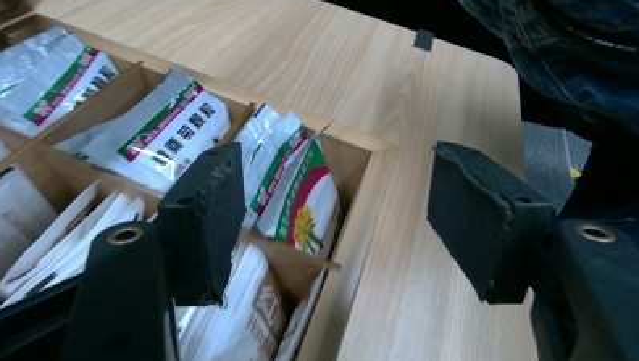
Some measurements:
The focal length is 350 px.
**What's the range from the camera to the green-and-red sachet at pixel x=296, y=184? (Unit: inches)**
6.4

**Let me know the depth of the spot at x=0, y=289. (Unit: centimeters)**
11.8

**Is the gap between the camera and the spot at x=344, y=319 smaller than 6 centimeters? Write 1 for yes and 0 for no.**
0

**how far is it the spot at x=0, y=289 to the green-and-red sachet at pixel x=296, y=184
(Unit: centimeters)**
11.3

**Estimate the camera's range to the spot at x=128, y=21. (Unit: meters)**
0.342

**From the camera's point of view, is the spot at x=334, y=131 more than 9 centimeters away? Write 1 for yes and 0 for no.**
1

